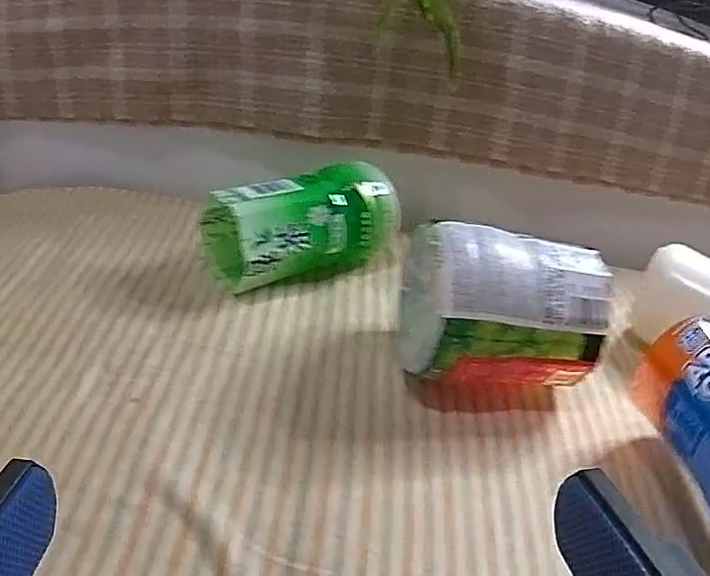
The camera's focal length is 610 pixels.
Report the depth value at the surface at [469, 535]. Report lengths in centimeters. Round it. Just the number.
25

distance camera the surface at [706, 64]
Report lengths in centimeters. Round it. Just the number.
41

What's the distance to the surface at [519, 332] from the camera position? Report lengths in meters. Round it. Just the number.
0.29

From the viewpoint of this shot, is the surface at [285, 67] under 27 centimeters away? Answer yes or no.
no

